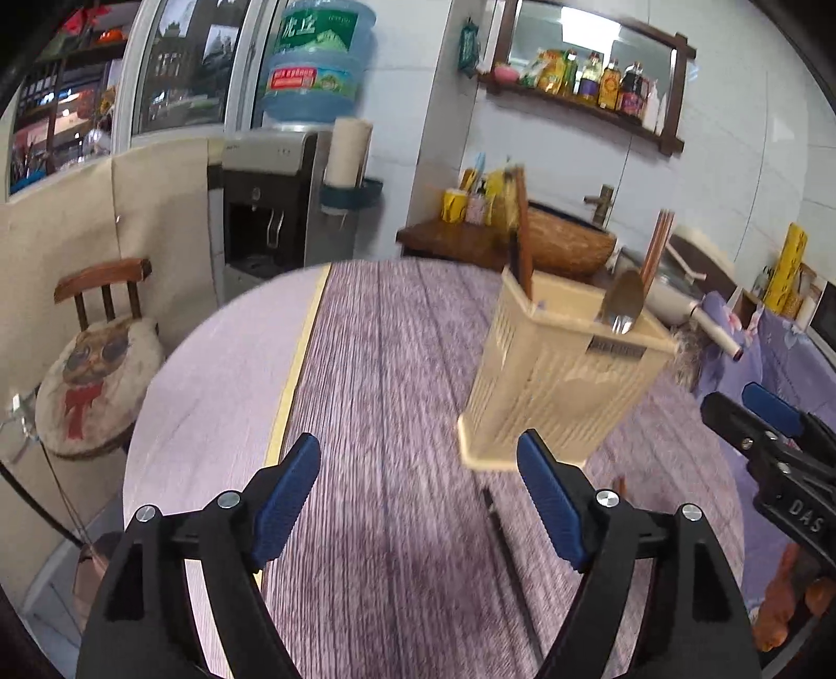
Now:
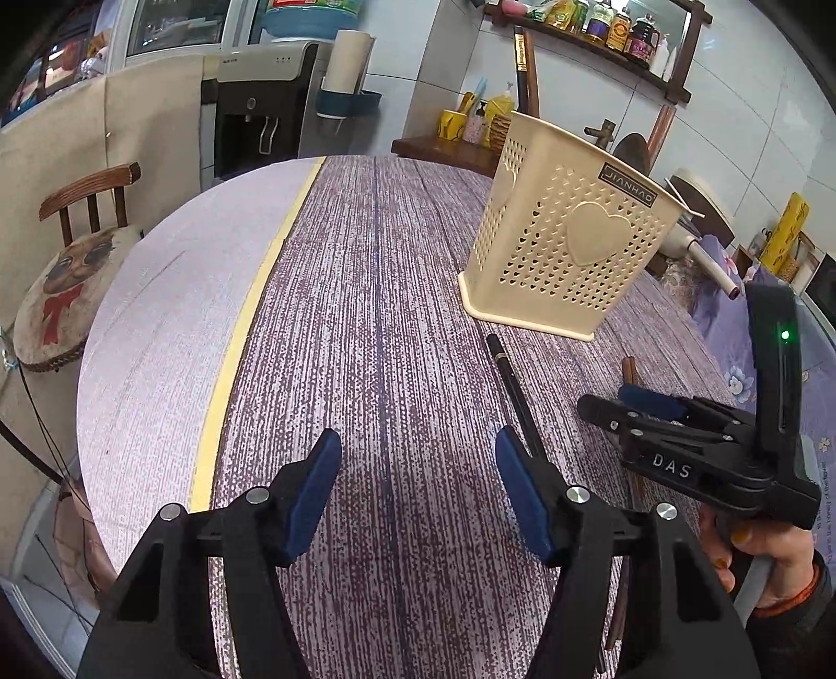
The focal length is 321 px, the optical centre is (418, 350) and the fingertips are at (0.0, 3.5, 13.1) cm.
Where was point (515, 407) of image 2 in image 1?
[502, 553]
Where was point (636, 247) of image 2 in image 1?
[624, 395]
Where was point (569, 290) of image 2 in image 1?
[560, 436]
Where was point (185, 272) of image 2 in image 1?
[204, 428]
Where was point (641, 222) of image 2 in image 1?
[628, 377]
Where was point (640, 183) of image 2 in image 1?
[629, 343]
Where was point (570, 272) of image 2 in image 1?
[561, 423]
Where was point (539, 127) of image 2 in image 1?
[524, 318]
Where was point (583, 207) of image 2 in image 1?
[571, 382]
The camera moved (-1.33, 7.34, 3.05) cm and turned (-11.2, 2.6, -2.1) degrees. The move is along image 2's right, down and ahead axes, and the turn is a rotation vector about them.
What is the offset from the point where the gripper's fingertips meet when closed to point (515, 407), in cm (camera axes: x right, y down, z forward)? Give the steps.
In image 1: (502, 553)
Lens distortion: too large to triangulate
Depth ≈ 19.0 cm
Right of the camera ≈ 6.0 cm
Down from the camera ≈ 3.5 cm
Offset = (right, down, depth) − fingertips = (6.0, 3.5, 19.0) − (0.0, 3.5, 13.1) = (6.0, 0.0, 5.9) cm
If I closed now, would that point be between the fingertips? no
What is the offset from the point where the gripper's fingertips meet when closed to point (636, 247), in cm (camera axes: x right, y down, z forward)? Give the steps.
In image 1: (624, 395)
Lens distortion: too large to triangulate
Depth ≈ 19.0 cm
Right of the camera ≈ 16.2 cm
Down from the camera ≈ -7.7 cm
Offset = (right, down, depth) − fingertips = (16.2, -7.7, 19.0) − (0.0, 3.5, 13.1) = (16.2, -11.2, 5.9) cm
If I closed now, would that point be between the fingertips? no
